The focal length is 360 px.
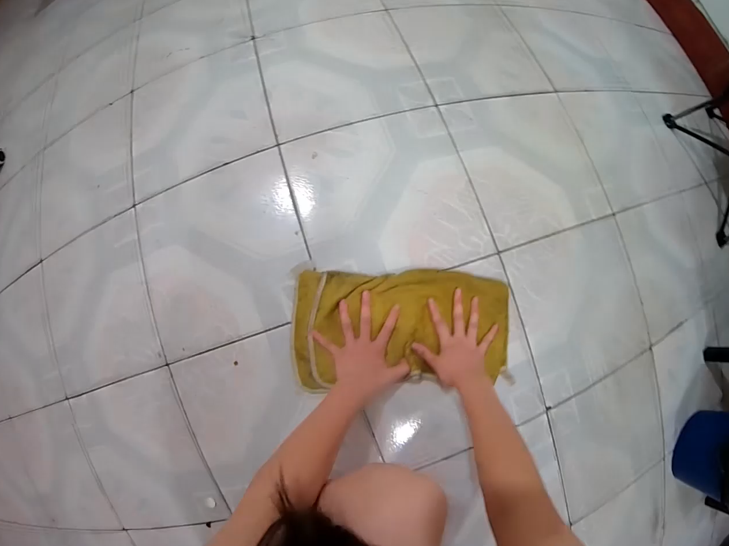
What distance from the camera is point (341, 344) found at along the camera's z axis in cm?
52.8

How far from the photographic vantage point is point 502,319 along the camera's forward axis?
556 millimetres

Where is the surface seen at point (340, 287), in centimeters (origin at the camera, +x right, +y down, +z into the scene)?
(-3.7, 2.3, 54.6)

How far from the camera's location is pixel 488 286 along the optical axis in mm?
566

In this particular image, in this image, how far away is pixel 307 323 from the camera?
1.780 ft

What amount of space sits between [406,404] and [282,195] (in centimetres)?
40.0

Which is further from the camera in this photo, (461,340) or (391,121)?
(391,121)

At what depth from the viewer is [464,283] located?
1.848 feet

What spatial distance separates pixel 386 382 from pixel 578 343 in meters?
0.365

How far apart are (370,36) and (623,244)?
0.690 m

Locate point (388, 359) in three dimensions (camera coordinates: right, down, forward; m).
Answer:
(0.035, 0.132, 0.529)

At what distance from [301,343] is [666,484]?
0.932 metres

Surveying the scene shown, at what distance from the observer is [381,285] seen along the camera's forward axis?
21.67 inches

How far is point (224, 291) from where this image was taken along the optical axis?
1.812ft

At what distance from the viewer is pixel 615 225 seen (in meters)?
0.604

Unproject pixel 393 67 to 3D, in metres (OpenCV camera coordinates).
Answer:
(0.050, -0.416, 0.632)

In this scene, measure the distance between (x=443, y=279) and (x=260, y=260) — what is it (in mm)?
295

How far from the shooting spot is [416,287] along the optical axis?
0.557 meters

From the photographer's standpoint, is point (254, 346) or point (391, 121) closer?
point (254, 346)

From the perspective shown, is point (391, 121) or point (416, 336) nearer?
point (416, 336)

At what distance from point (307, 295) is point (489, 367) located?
0.312 metres
